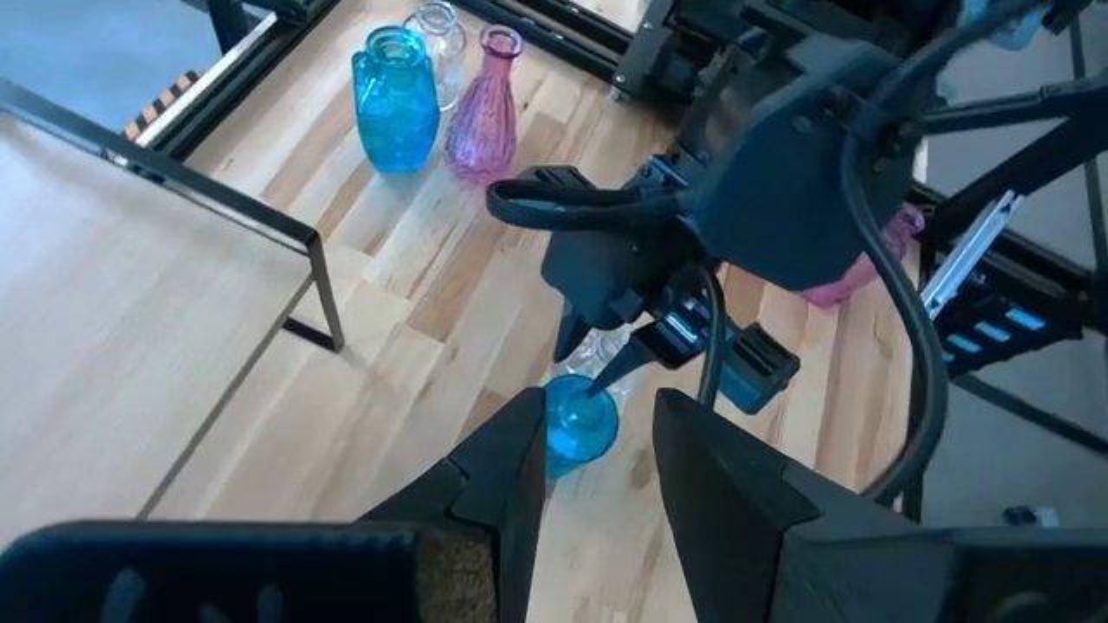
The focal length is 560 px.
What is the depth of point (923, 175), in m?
0.722
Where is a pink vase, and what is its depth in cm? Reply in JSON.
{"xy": [482, 127], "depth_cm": 50.5}
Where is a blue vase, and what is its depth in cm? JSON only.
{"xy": [393, 77], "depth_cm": 44.6}
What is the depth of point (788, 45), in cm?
19.9
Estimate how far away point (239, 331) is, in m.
0.299
